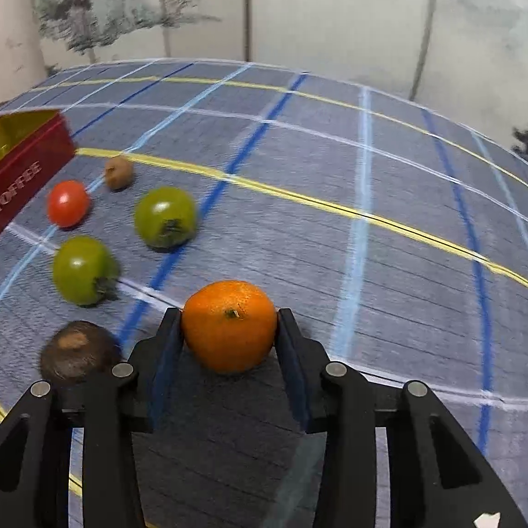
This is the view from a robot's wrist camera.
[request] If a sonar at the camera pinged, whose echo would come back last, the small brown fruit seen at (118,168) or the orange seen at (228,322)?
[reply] The small brown fruit.
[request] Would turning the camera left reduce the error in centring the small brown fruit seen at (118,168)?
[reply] Yes.
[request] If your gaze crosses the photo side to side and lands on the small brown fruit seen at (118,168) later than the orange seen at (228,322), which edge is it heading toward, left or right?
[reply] Left.
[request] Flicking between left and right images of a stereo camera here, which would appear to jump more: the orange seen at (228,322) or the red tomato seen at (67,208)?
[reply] The orange.
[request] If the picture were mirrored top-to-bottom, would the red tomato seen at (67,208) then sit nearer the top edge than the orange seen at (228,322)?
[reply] No.
